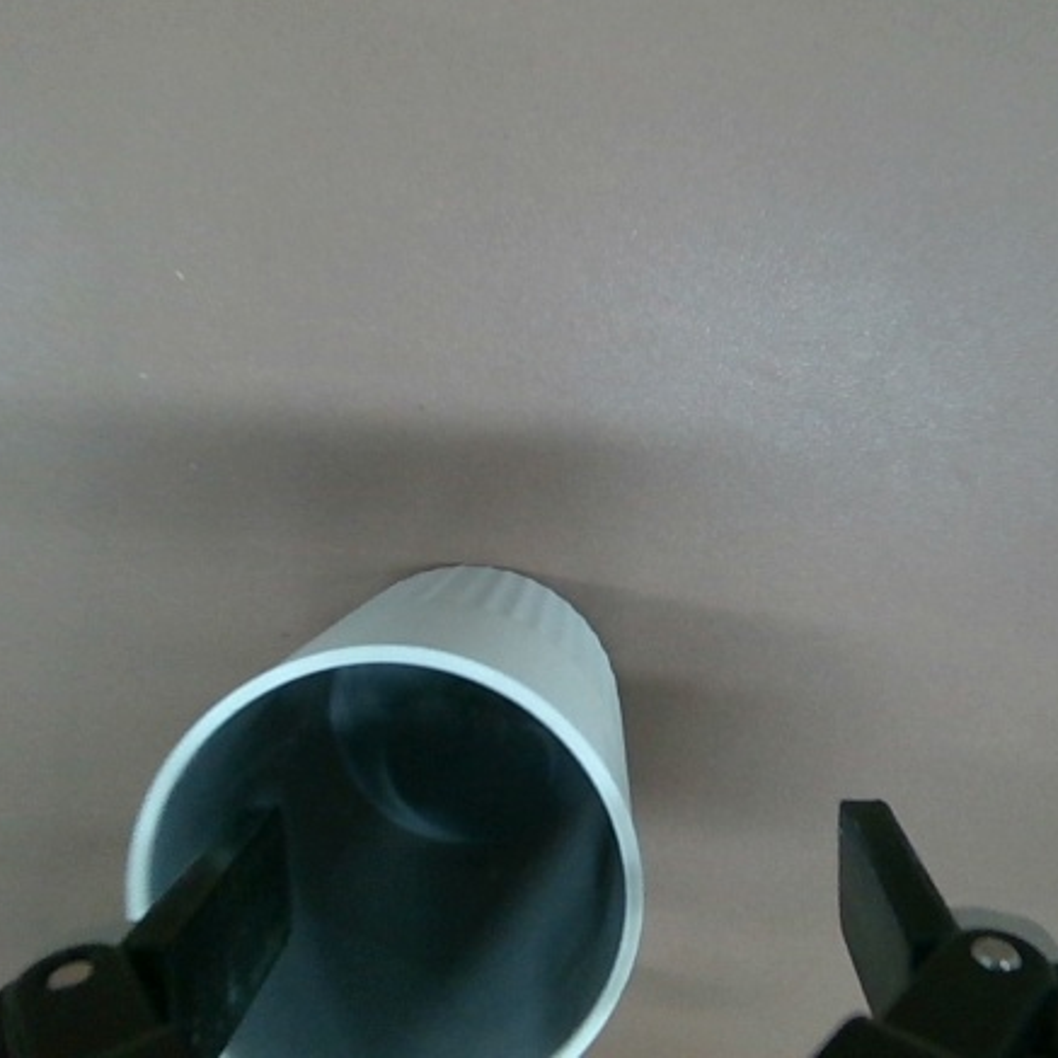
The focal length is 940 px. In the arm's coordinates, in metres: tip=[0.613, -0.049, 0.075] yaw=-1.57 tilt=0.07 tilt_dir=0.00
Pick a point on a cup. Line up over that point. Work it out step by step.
Cup: at (415, 841)
Spot straight below the gripper: (580, 701)
Error right in the image ≈ -0.040 m
Error up in the image ≈ -0.031 m
Image right, in the arm's axes = (cos(yaw), sin(yaw)) = (cos(-1.57), sin(-1.57)) = (0.001, -1.000)
Image up, in the arm's axes = (-sin(yaw), cos(yaw)) = (1.000, 0.001)
Move = error right × image right + error up × image up = -0.040 × (0.001, -1.000) + (-0.031) × (1.000, 0.001) = (-0.031, 0.040) m
New position = tip + move = (0.613, -0.049) + (-0.031, 0.040) = (0.582, -0.009) m
Distance to move = √((-0.031)² + 0.040²) = 0.051 m
Lined up before moving (within 0.02 m)? 0.051 ≥ 0.02, so no
